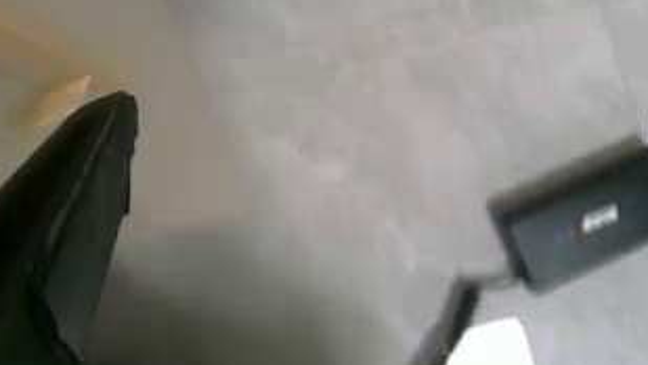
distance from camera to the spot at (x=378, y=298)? 798 mm.
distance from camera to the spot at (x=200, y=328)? 804 mm.
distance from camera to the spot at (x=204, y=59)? 807 mm.
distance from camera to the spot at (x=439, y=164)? 796 mm.
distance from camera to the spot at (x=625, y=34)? 809 mm.
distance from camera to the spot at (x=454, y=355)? 800 mm.
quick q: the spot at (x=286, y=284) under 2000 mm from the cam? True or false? True.
